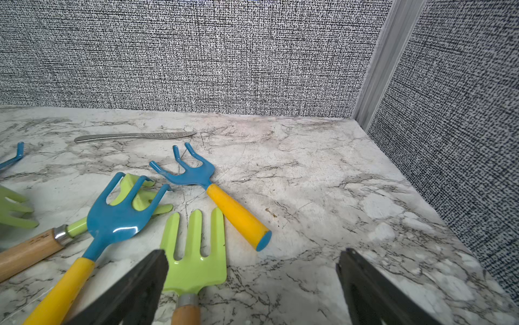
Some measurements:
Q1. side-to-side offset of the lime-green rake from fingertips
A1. Left 5.8cm

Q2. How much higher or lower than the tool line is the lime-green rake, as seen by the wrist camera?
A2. Down 8.8cm

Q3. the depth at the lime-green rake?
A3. 18.1cm

